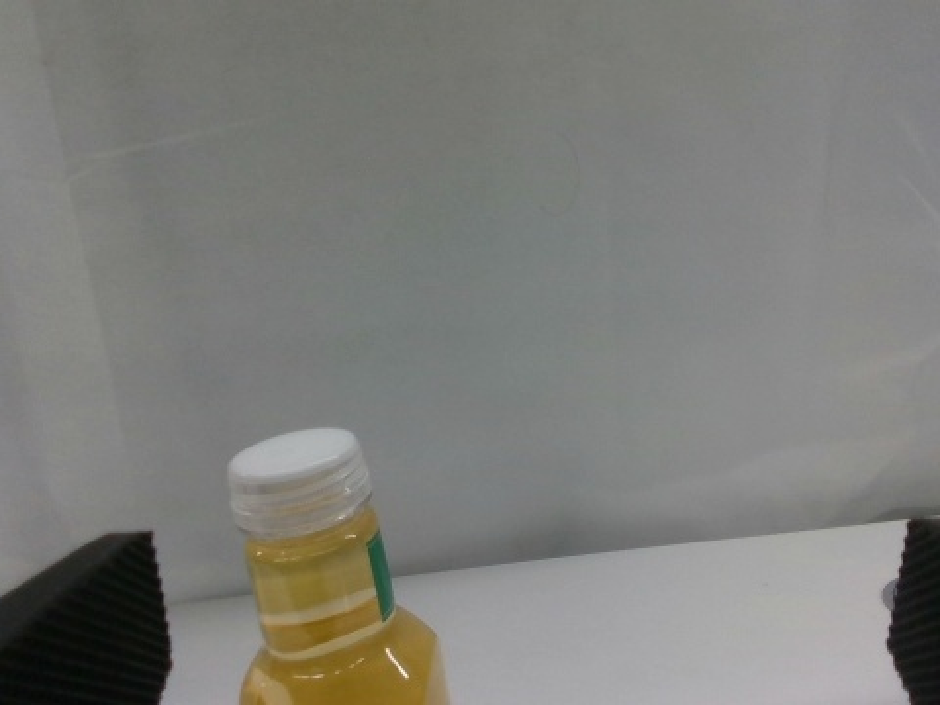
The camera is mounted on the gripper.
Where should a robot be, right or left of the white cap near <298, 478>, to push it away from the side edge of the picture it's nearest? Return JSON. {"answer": "left"}
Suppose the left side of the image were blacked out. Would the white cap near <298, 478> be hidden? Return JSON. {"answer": "yes"}
